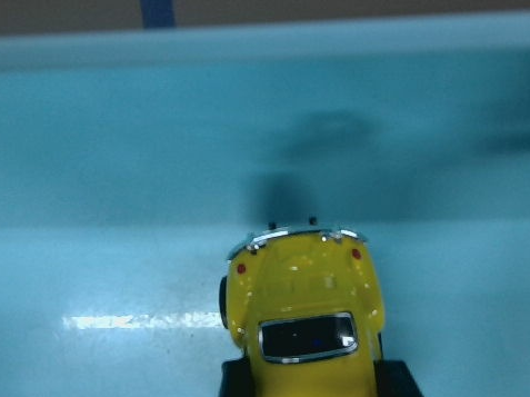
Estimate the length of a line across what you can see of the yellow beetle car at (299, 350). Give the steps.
Real span ≈ 4.0 cm
Edges: (245, 354), (380, 346)
Span in pixels = sqrt((380 - 245)^2 + (354 - 346)^2) = 135 px
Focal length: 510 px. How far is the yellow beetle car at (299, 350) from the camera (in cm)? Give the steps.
Distance = focal length * real span / span in pixels = 510 * 4.0 / 135 = 15.1 cm
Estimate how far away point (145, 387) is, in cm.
21.3
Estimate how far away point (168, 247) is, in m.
0.188
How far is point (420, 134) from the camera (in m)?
0.168
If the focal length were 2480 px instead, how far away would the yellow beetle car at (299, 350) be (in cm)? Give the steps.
Distance = focal length * real span / span in pixels = 2480 * 4.0 / 135 = 73.5 cm
